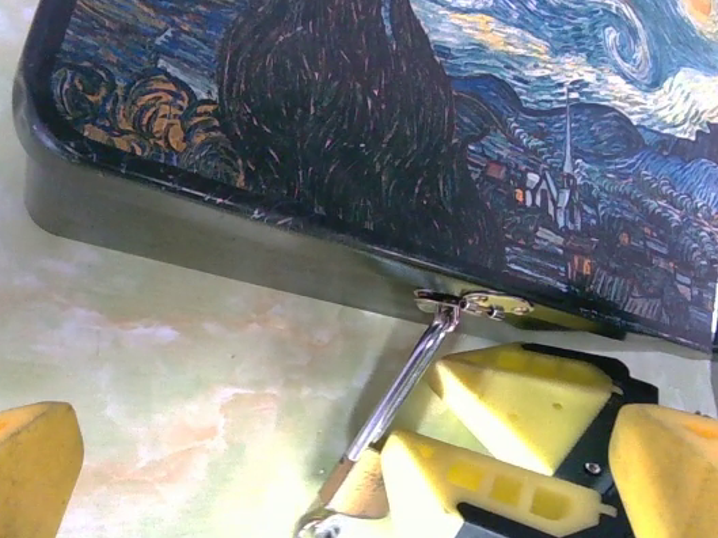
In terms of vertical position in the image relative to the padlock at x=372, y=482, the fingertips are further up.
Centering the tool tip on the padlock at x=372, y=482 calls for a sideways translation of 1.0 cm to the right.
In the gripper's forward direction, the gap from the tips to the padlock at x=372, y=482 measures 5.0 cm.
